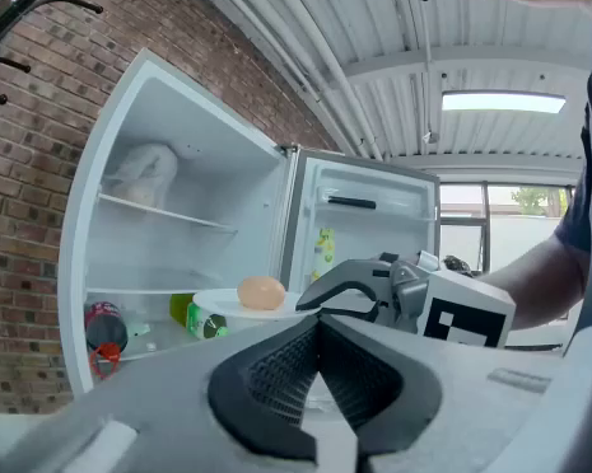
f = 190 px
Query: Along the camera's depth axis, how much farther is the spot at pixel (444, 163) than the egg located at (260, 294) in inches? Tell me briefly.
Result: That's about 85.5 inches.
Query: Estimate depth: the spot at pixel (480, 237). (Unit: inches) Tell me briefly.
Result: Close to 92.0 inches.
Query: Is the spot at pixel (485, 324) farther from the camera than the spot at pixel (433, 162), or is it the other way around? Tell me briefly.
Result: The spot at pixel (433, 162) is farther.
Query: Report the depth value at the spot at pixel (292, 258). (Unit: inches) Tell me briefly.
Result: Around 20.2 inches.
